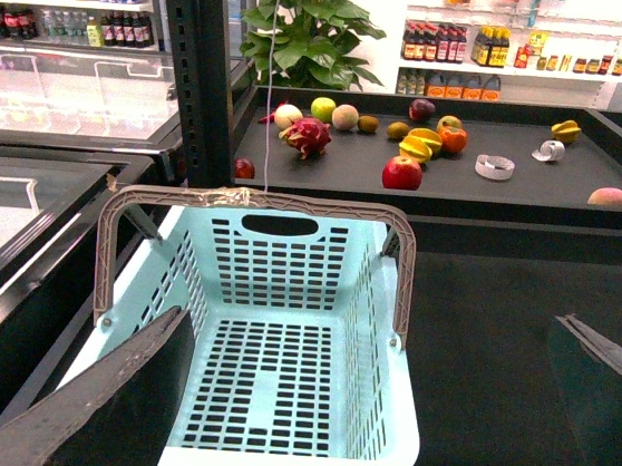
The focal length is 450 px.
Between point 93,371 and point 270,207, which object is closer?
point 93,371

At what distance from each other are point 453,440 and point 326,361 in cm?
19.5

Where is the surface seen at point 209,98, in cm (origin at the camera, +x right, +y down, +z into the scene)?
(-18.2, -24.1, 80.8)

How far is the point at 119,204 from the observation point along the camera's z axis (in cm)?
40.3

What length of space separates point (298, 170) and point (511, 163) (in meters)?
0.597

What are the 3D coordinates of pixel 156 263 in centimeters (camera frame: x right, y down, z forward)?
(-17.4, 3.5, 50.9)

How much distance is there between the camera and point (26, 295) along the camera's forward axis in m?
0.507

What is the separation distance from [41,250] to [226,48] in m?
0.444

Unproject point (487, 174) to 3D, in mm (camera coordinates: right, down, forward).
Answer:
(487, -161, 1207)

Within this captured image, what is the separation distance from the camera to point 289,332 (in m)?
0.673

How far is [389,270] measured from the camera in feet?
1.600

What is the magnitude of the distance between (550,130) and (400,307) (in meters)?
1.447

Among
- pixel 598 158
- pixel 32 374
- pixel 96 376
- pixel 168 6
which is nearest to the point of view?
pixel 96 376

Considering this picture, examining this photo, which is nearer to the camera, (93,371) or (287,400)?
(93,371)

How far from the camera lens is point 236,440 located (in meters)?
0.525

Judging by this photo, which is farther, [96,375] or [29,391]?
[29,391]

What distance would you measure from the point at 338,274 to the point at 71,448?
60.6cm

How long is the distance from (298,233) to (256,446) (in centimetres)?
29.3

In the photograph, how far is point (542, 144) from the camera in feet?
4.720

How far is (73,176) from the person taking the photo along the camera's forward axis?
79.4 cm

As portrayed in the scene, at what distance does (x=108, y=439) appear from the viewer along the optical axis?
2.74 inches

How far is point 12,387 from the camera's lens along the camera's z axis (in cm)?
48.6

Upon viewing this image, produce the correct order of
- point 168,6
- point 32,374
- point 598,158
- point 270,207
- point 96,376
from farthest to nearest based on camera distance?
point 598,158 > point 168,6 > point 32,374 > point 270,207 > point 96,376
